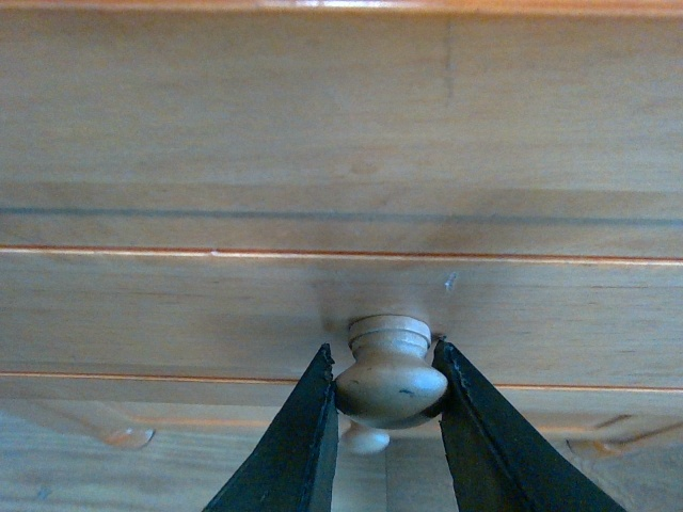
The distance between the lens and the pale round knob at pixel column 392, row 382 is 8 centimetres.
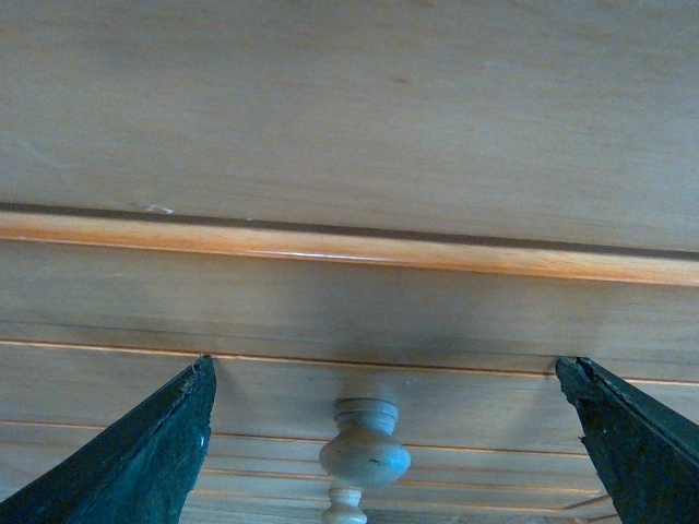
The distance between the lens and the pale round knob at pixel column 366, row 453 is 11 centimetres.
